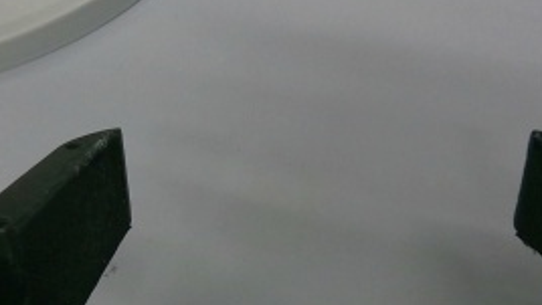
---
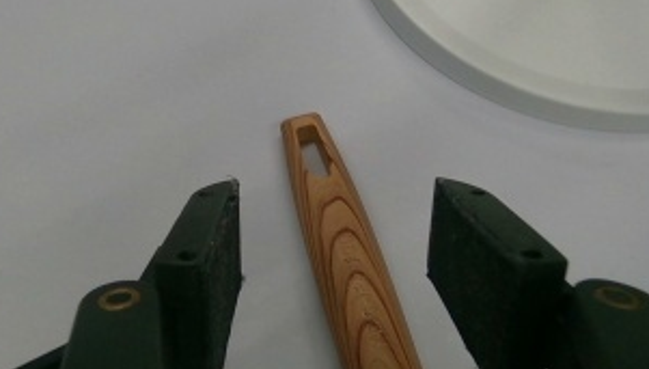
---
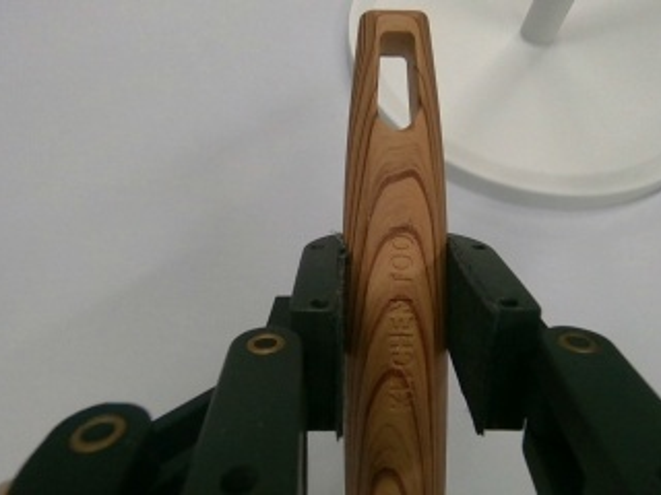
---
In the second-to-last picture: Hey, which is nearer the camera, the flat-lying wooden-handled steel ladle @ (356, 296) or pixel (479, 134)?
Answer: flat-lying wooden-handled steel ladle @ (356, 296)
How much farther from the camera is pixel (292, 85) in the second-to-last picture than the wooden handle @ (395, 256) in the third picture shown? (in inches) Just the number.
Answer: 3.8
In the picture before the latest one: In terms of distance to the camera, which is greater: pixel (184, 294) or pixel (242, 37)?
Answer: pixel (242, 37)
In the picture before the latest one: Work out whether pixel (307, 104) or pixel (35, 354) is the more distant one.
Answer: pixel (307, 104)
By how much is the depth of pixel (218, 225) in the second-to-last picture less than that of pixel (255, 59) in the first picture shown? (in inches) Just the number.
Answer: 2.3
